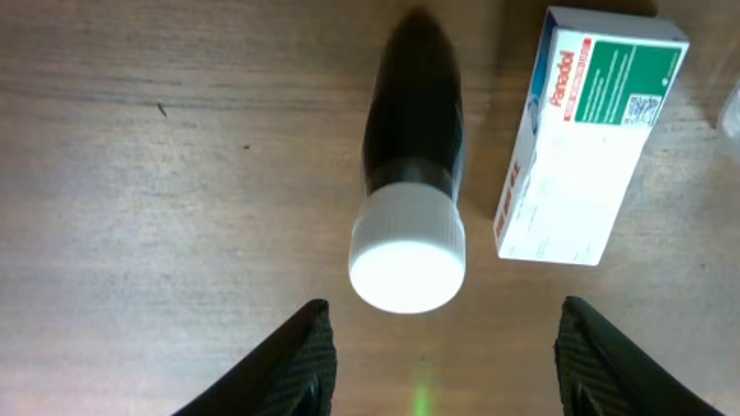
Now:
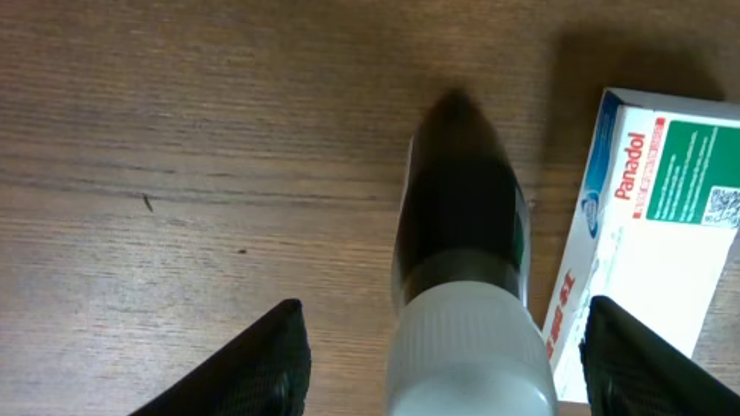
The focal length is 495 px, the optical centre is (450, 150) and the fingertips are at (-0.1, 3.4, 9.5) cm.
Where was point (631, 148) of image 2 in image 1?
[562, 64]
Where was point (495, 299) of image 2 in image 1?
[431, 197]
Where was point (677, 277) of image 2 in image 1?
[600, 166]
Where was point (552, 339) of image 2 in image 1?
[504, 213]
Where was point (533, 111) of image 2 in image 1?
[485, 26]
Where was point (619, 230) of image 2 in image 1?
[552, 130]
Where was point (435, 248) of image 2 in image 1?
[390, 155]
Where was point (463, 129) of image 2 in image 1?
[416, 52]
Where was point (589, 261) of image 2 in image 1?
[530, 154]
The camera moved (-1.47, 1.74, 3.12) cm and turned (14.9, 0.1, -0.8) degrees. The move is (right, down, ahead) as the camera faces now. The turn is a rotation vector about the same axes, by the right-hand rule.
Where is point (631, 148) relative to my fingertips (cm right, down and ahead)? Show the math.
In image 1: (562, 64)
Lens distortion: small
With the camera's turn undone = (562, 64) rotated by (-14.9, -0.1, 0.8) degrees = (560, 195)
Disparity in x = 560 - 631 = -71 px
Pixels from centre = 560 - 450 = 110 px
Depth = (focal length * move right - pixels from centre * move ahead) / disparity = (495 * (-1.47) - 110 * 3.12) / (-71) = (-727.65 - 343.2) / (-71) = -1070.85 / (-71) = 15.1 cm
Right of the camera = (x - centre x) * depth / focal length = (631 - 450) * 15.1 / 495 = 5.5 cm
Down from the camera = (y - centre y) * depth / focal length = (148 - 150) * 15.1 / 495 = -0.1 cm
From the fingertips = (right, down, depth) - fingertips = (5.5, -0.1, 15.1) - (-0.1, 3.4, 9.5) = (5.6, -3.5, 5.6) cm
Between the fingers? no
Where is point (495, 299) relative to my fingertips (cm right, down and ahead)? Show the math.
In image 1: (431, 197)
Lens distortion: small
With the camera's turn undone = (431, 197) rotated by (-14.9, -0.1, 0.8) degrees = (427, 333)
Disparity in x = 427 - 495 = -68 px
Pixels from centre = 427 - 450 = -23 px
Depth = (focal length * move right - pixels from centre * move ahead) / disparity = (495 * (-1.47) - (-23) * 3.12) / (-68) = (-727.65 - (-71.76)) / (-68) = -655.89 / (-68) = 9.6 cm
Right of the camera = (x - centre x) * depth / focal length = (495 - 450) * 9.6 / 495 = 0.9 cm
Down from the camera = (y - centre y) * depth / focal length = (299 - 150) * 9.6 / 495 = 2.9 cm
From the fingertips = (right, down, depth) - fingertips = (0.9, 2.9, 9.6) - (-0.1, 3.4, 9.5) = (1.0, -0.5, 0.1) cm
Between the fingers? yes
